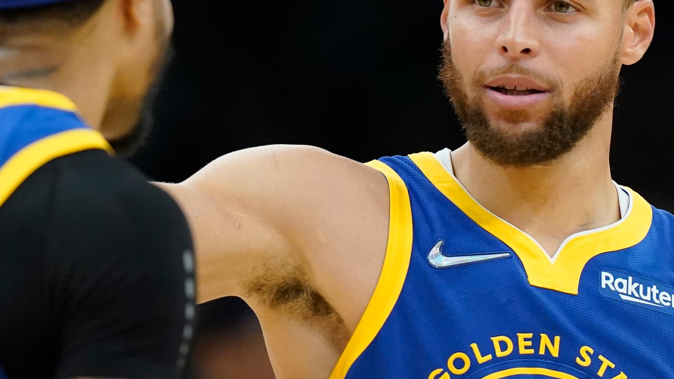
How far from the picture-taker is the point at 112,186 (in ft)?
16.8

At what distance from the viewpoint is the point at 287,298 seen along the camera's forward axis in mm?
7192

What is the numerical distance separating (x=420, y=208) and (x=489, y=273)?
11.3 inches

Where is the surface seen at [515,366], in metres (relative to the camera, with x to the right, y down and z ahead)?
(0.39, 0.39, 7.03)

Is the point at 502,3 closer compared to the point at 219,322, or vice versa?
the point at 502,3

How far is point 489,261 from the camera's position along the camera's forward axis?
7.30 meters

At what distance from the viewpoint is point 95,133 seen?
533 centimetres

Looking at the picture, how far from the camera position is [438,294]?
23.5 feet

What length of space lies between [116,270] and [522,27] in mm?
2484

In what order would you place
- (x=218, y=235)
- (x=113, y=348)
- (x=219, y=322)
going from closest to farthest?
(x=113, y=348) < (x=218, y=235) < (x=219, y=322)

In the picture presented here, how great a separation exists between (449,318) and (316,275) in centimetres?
31

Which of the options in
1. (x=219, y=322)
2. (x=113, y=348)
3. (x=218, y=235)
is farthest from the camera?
(x=219, y=322)

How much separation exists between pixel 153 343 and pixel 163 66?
40.3 inches

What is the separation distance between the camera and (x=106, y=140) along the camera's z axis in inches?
233

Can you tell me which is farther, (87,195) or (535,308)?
(535,308)

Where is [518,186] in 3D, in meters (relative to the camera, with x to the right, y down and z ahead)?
(0.43, -0.01, 7.63)

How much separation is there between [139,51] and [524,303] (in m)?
1.71

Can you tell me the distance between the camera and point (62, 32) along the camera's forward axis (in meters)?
5.55

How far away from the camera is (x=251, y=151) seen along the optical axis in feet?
23.8

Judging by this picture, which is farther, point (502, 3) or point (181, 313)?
point (502, 3)

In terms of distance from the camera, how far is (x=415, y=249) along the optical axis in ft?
23.9

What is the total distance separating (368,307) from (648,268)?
82 centimetres

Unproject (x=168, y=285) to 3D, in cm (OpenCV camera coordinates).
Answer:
(-27, 15, 510)
